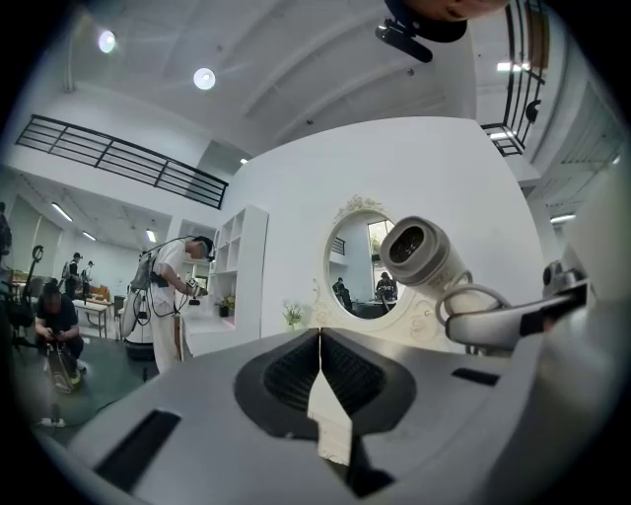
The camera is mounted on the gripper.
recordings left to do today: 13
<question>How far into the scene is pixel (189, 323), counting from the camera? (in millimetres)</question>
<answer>1013 mm.</answer>
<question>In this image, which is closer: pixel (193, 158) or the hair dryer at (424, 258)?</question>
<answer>The hair dryer at (424, 258).</answer>
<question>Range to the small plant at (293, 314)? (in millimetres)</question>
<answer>843 mm.</answer>
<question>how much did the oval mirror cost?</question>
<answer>i can't tell the mirror's price from the photo.</answer>
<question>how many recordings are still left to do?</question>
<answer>13 recordings</answer>
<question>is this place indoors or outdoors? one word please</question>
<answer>indoors</answer>
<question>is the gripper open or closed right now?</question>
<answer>it looks closed, with the fingertips together.</answer>
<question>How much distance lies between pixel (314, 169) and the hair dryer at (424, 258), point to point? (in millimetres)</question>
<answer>1285 mm.</answer>
